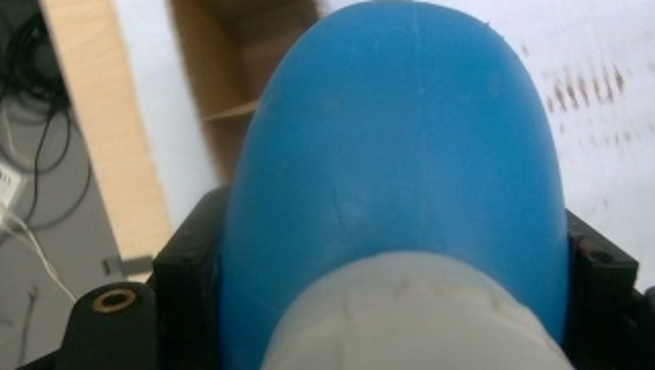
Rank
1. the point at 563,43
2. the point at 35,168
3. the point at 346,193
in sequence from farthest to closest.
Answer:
the point at 35,168
the point at 563,43
the point at 346,193

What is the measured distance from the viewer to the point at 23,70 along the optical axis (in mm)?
1113

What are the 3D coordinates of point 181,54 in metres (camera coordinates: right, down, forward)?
(-0.098, -0.088, 0.296)

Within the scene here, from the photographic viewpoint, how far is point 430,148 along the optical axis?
2.85 inches

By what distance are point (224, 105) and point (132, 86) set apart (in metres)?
0.192

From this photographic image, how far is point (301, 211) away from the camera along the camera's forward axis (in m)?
0.072

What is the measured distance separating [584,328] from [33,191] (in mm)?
1380

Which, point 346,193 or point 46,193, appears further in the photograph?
point 46,193

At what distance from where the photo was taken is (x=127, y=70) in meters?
0.485

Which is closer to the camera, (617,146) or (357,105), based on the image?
(357,105)

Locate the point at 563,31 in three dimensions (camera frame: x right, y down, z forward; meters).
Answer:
(0.227, -0.148, 0.423)

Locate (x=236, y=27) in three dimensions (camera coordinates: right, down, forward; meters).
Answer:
(-0.091, -0.158, 0.443)

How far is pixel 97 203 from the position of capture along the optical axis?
3.822 feet

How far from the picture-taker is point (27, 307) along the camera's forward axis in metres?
1.249

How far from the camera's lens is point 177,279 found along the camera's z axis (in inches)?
2.87

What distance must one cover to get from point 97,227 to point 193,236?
1251mm

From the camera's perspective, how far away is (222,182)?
0.320 meters

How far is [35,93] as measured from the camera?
112.4 cm

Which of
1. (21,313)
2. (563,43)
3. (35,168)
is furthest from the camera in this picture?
(21,313)

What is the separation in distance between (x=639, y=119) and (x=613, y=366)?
447mm

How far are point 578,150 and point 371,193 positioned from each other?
0.445 m

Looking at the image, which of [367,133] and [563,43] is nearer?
[367,133]

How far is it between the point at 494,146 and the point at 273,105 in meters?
0.040
